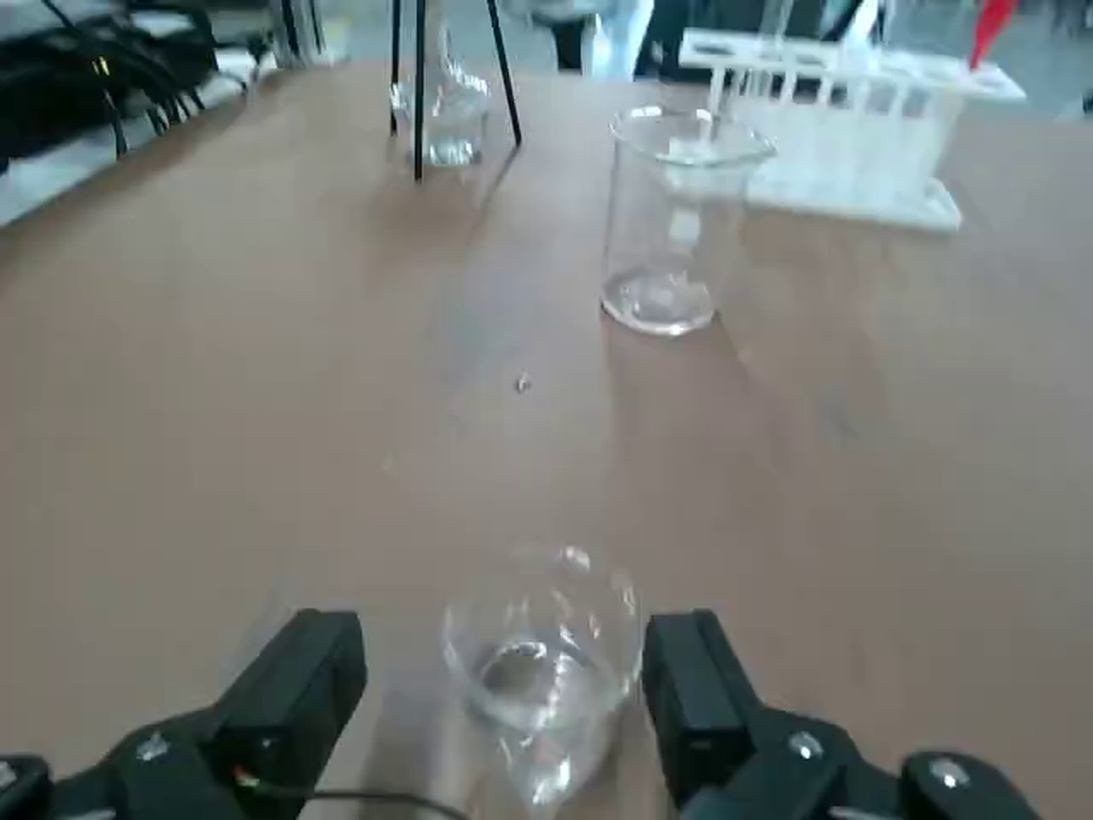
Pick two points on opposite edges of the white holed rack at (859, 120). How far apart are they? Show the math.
Actual size ≈ 11.3 cm
Opposite edges: (832, 214), (855, 48)
Size in pixels = √((855 - 832)² + (214 - 48)²) = 168 px
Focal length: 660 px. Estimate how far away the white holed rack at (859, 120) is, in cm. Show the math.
Distance from the camera = focal length · actual size / size in pixels = 660 · 11.3 / 168 = 44.4 cm
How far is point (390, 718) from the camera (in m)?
0.205
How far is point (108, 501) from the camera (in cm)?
26.3
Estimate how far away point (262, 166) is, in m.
0.516
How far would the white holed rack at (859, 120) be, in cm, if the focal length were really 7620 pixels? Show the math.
Distance from the camera = focal length · actual size / size in pixels = 7620 · 11.3 / 168 = 512.5 cm
